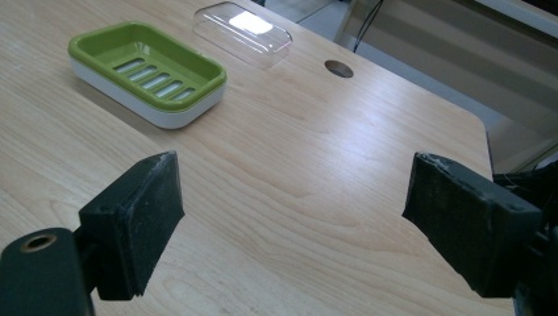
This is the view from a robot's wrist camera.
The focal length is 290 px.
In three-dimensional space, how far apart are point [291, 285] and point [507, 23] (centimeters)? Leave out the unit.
150.2
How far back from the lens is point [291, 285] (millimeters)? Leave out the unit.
202
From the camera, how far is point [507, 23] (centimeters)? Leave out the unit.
117.8
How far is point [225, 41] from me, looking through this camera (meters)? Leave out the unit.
0.409
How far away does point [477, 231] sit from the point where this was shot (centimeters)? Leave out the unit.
7.1
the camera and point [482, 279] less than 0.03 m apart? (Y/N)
N
